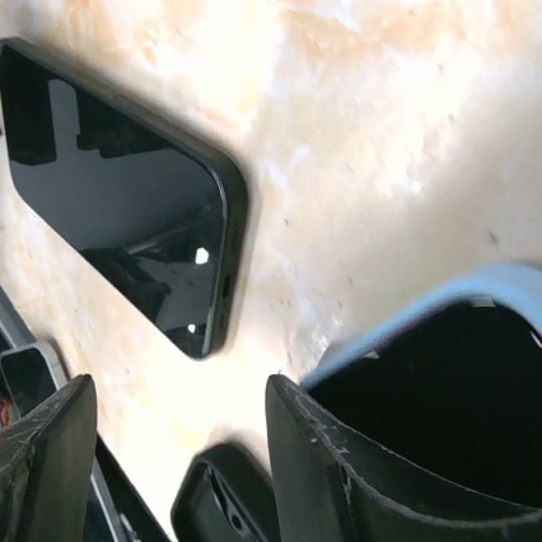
From the fingertips, the distance to the phone at (127, 183) comes to 7 cm.
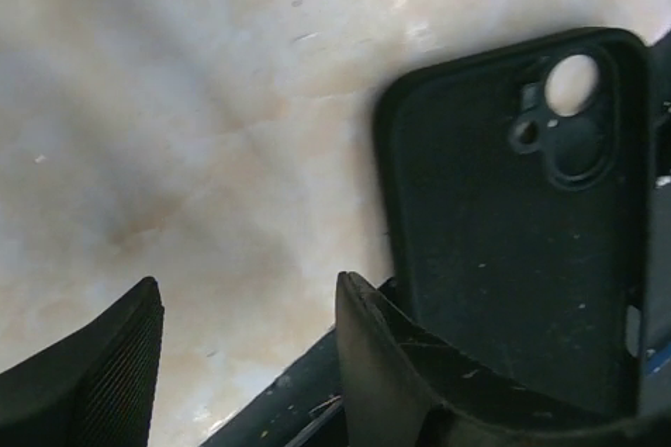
From the fingertips, the distance to the black phone case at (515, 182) comes to 8 cm.
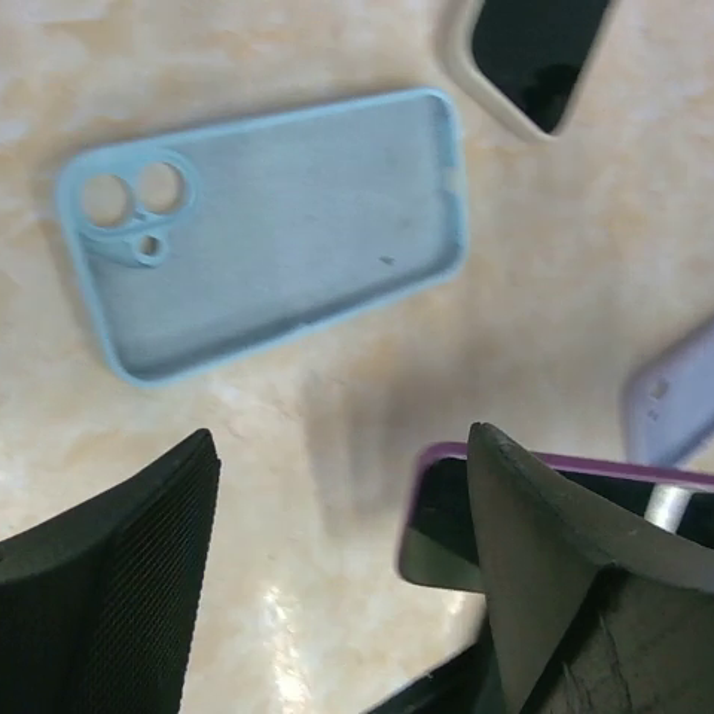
From the fingertips, the distance to the light-blue case at (314, 223) comes to 11 cm.
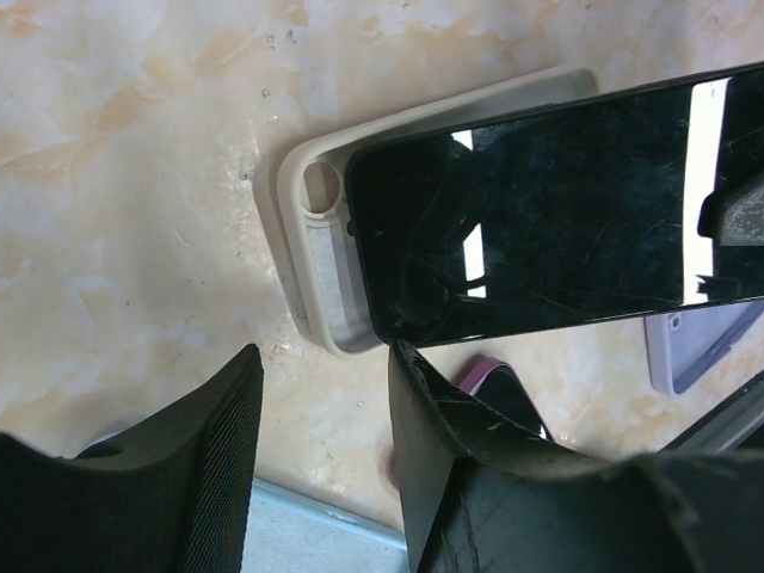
From the fingertips, the distance to the phone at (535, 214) comes to 7 cm.
